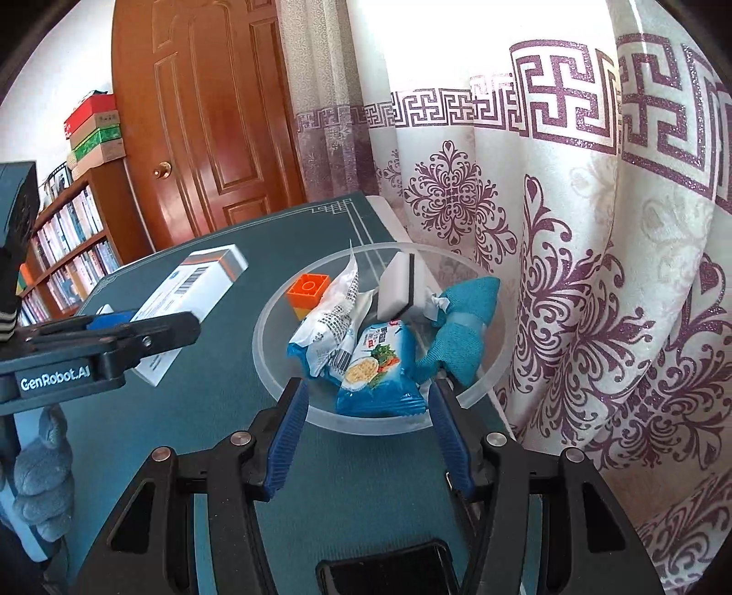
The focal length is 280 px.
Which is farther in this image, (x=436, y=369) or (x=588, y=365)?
(x=436, y=369)

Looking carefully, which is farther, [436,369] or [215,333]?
[215,333]

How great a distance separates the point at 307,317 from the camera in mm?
221

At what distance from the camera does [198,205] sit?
0.941 metres

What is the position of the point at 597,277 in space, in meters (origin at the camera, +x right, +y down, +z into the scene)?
(0.099, -0.014, 0.091)

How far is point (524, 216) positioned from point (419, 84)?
23.8 centimetres

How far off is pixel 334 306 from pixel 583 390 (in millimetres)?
188

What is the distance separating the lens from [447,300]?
219mm

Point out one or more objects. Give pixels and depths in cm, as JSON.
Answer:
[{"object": "bowl", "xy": [270, 348], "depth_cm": 23.0}]

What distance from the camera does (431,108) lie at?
0.260m

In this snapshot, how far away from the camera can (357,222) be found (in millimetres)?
465

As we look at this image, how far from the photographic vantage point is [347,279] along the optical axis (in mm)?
244

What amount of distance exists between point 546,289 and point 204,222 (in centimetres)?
120.4

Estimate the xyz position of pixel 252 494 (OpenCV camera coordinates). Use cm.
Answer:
(-3.2, 5.0, 6.1)

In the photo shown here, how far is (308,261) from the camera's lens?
0.387 m

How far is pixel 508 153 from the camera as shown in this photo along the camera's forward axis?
17.2 cm

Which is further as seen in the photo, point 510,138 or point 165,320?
point 510,138

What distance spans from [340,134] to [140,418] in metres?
0.606
